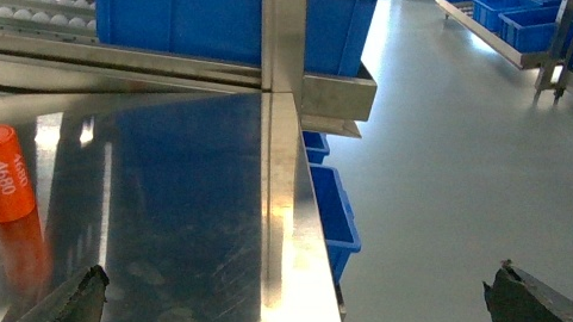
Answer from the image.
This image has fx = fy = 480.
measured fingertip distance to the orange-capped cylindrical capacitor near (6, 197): 42 cm
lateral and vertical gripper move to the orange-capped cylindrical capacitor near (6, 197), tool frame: 24 cm left, 18 cm down
